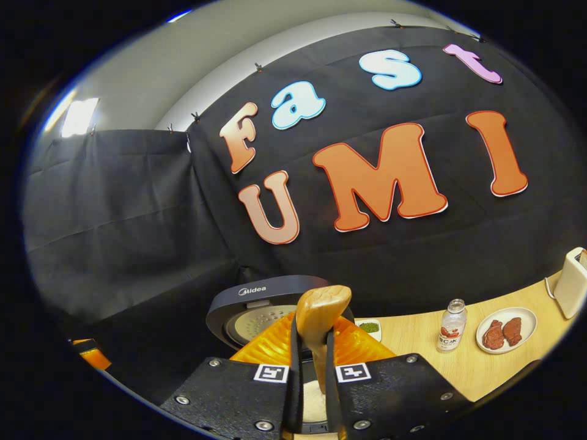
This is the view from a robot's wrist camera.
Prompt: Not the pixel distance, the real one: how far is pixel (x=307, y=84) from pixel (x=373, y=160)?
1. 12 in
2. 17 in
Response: 2

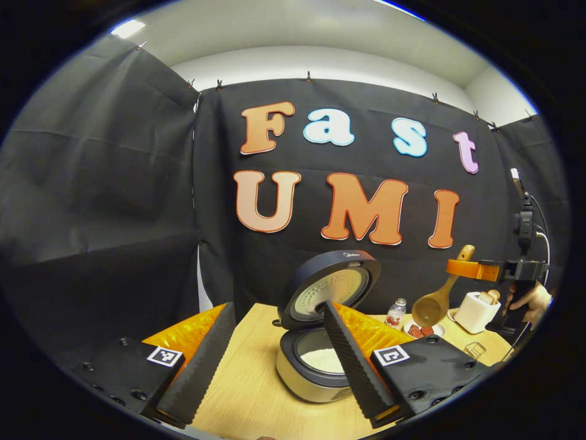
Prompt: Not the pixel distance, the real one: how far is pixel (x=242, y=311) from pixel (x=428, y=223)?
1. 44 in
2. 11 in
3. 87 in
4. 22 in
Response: 1

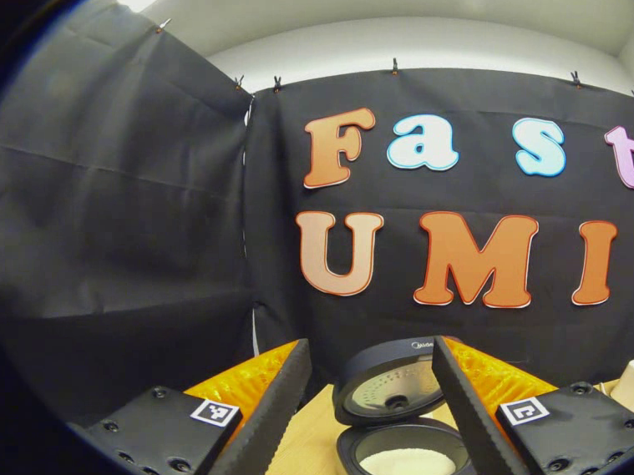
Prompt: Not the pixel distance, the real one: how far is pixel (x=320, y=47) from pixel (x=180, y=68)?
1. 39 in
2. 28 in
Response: 2

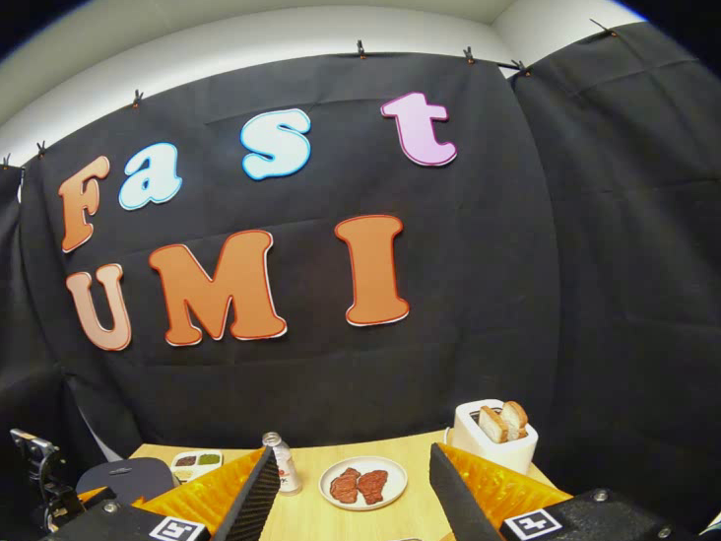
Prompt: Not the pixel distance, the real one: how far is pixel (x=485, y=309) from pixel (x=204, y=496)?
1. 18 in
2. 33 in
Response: 2

